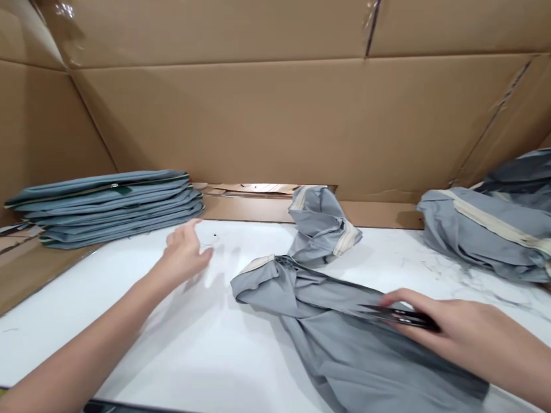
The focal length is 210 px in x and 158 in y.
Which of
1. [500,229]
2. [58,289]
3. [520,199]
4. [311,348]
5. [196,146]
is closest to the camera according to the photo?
[311,348]

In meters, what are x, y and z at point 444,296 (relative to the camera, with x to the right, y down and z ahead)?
(0.260, 0.184, 0.320)

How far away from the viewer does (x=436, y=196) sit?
0.482m

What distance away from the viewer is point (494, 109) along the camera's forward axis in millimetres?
479

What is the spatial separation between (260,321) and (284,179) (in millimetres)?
501

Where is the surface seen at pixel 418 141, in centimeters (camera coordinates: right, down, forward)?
(36.0, -21.7, 54.3)

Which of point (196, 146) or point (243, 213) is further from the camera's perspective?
point (196, 146)

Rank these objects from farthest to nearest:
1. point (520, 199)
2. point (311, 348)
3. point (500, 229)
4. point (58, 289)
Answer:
point (520, 199) > point (500, 229) > point (58, 289) > point (311, 348)

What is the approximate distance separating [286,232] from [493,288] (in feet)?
1.198

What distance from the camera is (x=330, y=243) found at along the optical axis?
34.1 cm

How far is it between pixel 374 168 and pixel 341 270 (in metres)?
0.389

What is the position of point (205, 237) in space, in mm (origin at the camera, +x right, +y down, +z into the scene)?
(-163, 96, 473)

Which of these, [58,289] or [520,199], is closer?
[58,289]

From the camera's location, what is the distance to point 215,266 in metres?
0.380

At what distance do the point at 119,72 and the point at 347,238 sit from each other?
29.34 inches

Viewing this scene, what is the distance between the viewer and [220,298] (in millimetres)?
307

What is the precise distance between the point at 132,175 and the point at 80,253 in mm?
246

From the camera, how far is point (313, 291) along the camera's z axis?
0.280m

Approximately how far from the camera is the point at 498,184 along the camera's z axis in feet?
1.711

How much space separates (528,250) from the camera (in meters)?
0.352

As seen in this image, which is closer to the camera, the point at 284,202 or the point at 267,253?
the point at 267,253

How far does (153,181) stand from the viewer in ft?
1.657

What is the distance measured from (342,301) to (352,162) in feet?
1.553
